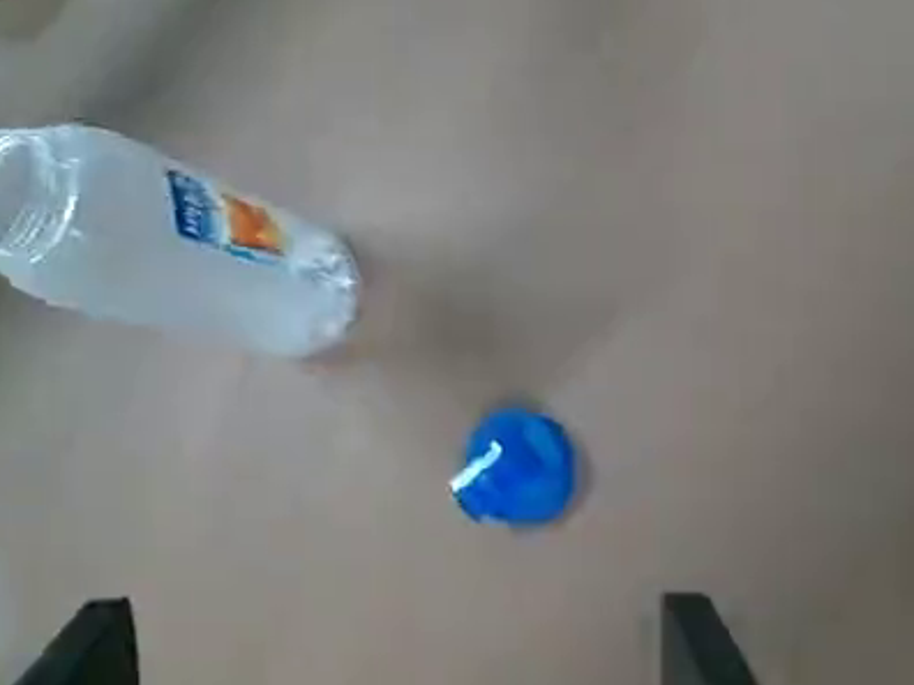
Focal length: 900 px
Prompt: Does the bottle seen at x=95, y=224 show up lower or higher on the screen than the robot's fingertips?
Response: Higher

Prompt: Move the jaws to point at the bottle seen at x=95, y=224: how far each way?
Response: 153 mm to the left, then 54 mm up

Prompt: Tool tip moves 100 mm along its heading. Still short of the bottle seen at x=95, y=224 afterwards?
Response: Yes

